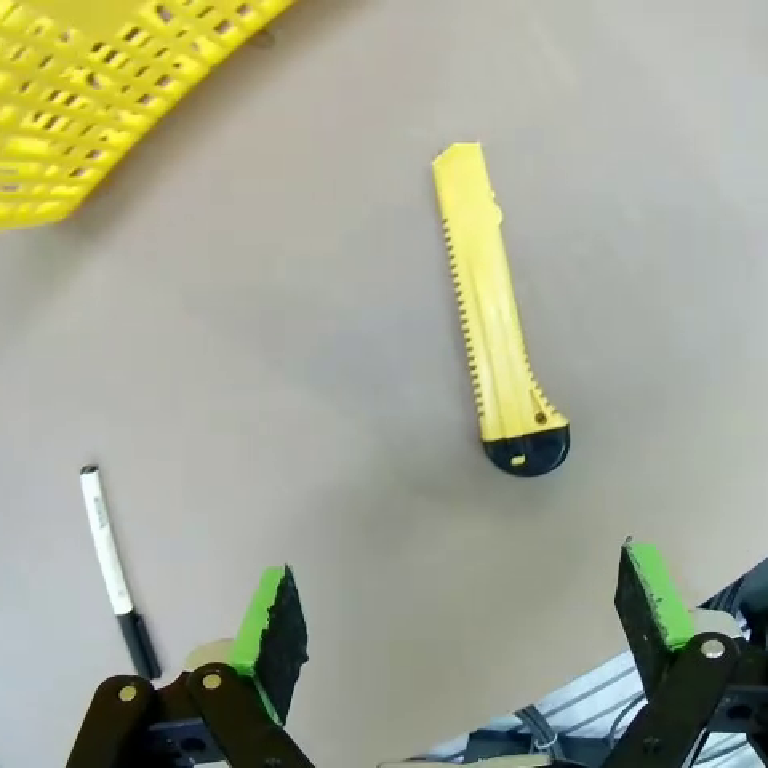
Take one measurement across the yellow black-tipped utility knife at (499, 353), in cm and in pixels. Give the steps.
Actual size: about 14.3 cm
Endpoints: (437, 157), (538, 474)
Apparent size = sqrt((538 - 437)^2 + (474 - 157)^2) = 333 px
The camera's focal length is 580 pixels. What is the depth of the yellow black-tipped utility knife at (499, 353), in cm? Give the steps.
Depth = focal length * actual size / apparent size = 580 * 14.3 / 333 = 24.9 cm
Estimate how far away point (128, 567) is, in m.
0.29
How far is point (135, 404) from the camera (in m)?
0.27
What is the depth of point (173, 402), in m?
0.27
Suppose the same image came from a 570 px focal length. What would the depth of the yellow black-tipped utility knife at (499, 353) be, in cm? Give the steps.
Depth = focal length * actual size / apparent size = 570 * 14.3 / 333 = 24.5 cm
